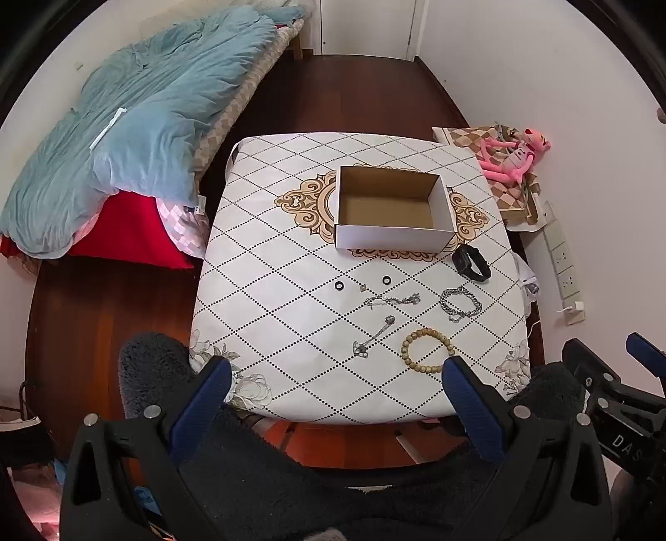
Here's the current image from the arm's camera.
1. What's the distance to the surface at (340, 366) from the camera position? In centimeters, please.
34.1 centimeters
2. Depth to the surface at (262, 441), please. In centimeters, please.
27.9 centimeters
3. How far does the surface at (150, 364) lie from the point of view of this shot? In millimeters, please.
266 millimeters
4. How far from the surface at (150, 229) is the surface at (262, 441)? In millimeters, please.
552 millimeters
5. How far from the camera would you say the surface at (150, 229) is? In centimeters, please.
51.0 centimeters
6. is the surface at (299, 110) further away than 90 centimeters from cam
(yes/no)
yes
